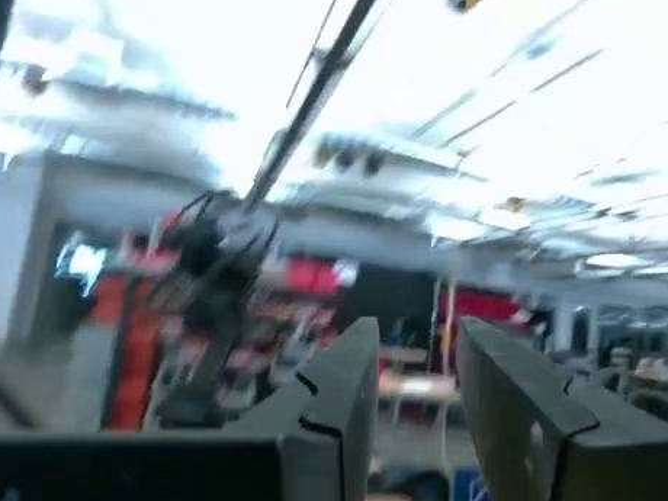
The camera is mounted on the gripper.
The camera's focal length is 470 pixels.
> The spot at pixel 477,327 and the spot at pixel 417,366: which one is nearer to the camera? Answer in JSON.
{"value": "spot at pixel 477,327"}
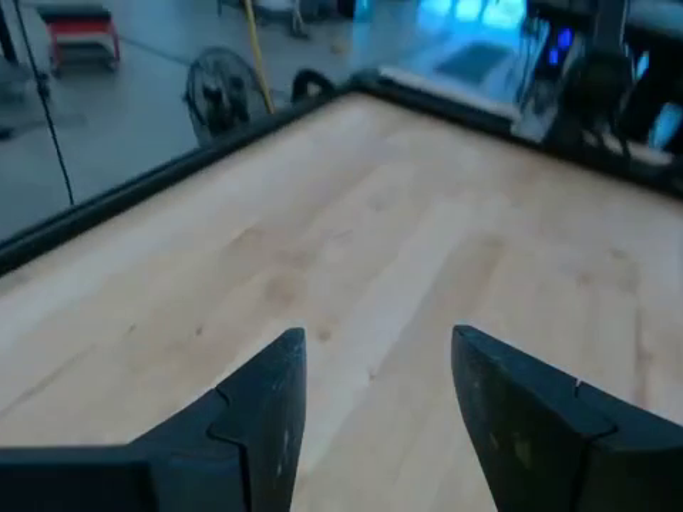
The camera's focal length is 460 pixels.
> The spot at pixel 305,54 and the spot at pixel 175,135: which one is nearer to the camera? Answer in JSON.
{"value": "spot at pixel 175,135"}
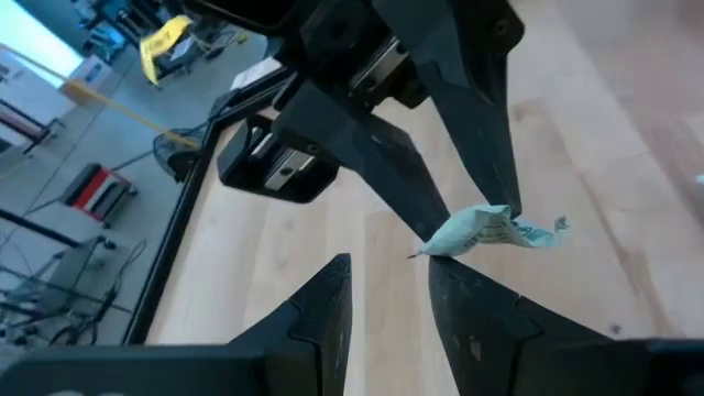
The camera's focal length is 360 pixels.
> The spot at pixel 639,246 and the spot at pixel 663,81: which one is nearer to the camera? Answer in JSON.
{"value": "spot at pixel 639,246"}
